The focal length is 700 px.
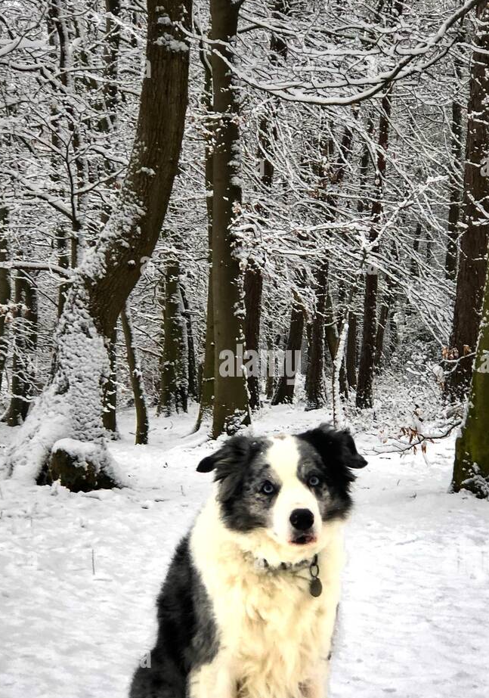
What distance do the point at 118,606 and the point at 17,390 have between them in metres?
22.1

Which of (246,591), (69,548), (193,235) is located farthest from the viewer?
(193,235)

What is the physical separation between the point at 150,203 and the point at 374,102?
24.6ft

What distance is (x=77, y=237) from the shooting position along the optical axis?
1300 centimetres

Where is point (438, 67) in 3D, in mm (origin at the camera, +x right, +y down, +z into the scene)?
(5006, -7205, 18547)

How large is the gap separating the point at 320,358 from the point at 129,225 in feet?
45.7

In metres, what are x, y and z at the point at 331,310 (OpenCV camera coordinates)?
(2.54, -1.11, 20.62)

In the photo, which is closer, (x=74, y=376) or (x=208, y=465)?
(x=208, y=465)

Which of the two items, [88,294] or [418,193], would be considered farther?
[418,193]

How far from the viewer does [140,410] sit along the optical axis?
18701mm

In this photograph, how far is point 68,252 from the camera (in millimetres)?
15232

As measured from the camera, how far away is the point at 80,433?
988 centimetres

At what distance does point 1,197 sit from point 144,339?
17.8 metres

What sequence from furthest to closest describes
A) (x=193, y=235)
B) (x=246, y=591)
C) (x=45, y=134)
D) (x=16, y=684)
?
(x=193, y=235) > (x=45, y=134) > (x=16, y=684) > (x=246, y=591)

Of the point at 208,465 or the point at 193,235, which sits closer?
the point at 208,465

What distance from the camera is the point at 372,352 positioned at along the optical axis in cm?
2080

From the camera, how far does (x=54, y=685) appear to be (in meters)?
4.19

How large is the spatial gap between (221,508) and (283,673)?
74 centimetres

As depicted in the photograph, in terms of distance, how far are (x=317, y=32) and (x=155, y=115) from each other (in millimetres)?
5151

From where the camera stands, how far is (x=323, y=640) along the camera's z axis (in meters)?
2.93

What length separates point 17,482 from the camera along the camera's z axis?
9.53 meters

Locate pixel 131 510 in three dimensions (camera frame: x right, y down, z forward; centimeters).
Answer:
(-148, 211, 906)

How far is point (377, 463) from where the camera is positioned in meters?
11.7
